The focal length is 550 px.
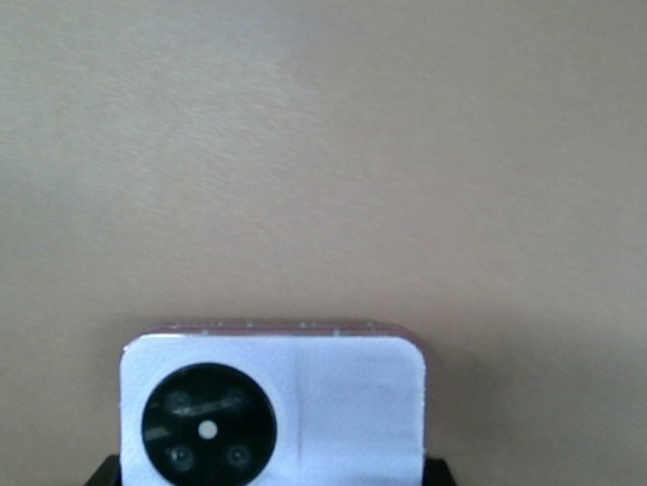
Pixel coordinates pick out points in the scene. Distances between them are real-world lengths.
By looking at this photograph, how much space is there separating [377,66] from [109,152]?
0.254ft

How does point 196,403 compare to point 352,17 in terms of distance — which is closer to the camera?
point 196,403

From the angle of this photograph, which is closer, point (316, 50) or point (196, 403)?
point (196, 403)

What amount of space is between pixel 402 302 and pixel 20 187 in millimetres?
111

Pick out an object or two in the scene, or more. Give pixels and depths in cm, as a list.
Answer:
- small white-lilac phone (274, 482): 13.2 cm

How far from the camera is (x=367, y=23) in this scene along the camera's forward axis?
0.152 meters

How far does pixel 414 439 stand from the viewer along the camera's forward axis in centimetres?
13.4

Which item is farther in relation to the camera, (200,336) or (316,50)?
(316,50)

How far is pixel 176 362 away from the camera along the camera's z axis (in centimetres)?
13.3

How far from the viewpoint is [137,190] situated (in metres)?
0.154

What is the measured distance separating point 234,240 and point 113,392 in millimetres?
55

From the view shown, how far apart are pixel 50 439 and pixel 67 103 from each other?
0.095 meters

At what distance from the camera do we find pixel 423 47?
15.2 cm

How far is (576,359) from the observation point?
0.493ft

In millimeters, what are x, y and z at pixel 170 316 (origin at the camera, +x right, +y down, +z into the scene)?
(-43, 21, 153)

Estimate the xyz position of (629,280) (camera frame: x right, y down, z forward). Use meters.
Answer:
(0.083, 0.010, 0.150)

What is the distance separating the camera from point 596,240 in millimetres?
150

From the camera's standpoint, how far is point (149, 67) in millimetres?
154
